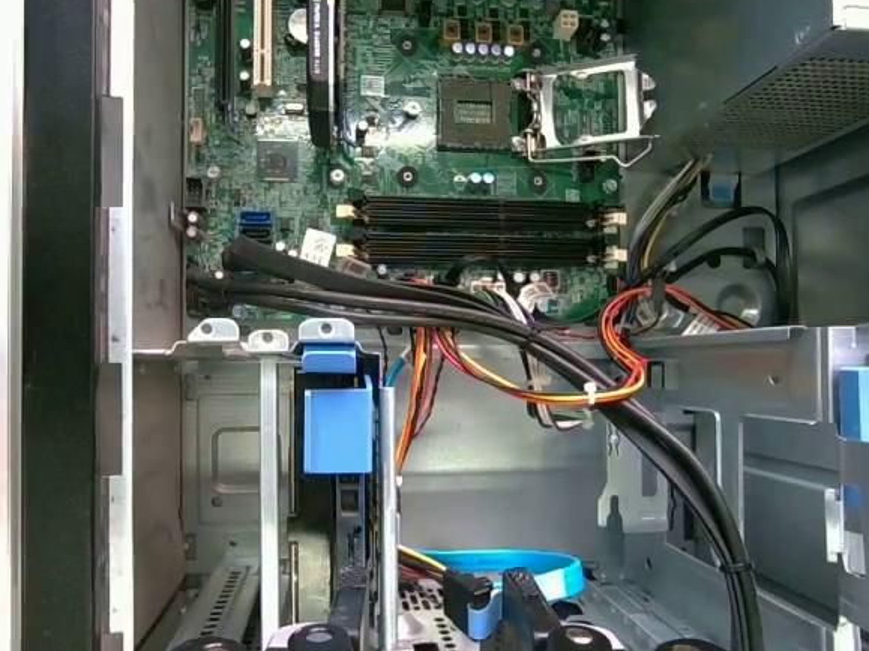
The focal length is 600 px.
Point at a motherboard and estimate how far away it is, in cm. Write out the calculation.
Location: (357, 119)
Endpoints: (185, 156), (592, 156)
Apparent span = 592 - 185 = 407 px
Actual span: about 22.6 cm
Distance from the camera = focal length * actual span / apparent span = 600 * 22.6 / 407 = 33.3 cm
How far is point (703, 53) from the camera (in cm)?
27.8
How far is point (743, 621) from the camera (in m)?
0.216
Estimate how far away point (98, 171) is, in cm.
16.4
